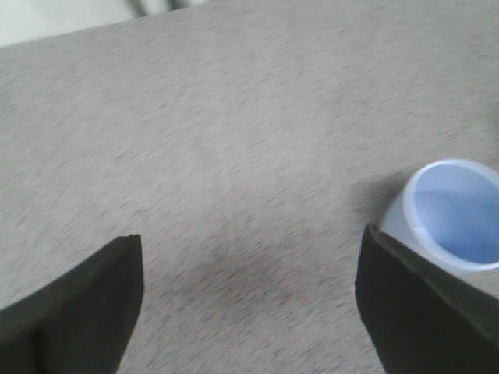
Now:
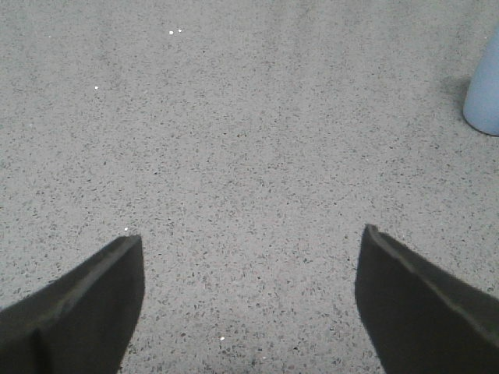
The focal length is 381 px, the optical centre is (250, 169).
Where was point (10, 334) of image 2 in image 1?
on the gripper
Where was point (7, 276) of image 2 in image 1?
out of view
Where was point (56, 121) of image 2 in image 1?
out of view
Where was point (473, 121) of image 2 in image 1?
hidden
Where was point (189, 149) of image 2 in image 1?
out of view
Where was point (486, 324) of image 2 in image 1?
on the gripper
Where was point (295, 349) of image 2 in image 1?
out of view
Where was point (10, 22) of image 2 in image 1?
out of view
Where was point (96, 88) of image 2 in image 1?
out of view
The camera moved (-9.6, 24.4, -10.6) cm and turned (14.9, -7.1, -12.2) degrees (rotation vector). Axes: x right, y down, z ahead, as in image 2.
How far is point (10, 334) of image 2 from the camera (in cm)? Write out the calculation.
In image 1: it moves with the camera, so can't triangulate
Estimated depth ≈ 6.1 cm
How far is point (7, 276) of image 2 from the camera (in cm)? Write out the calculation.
In image 1: out of view, so can't triangulate
Estimated depth ≈ 27.9 cm
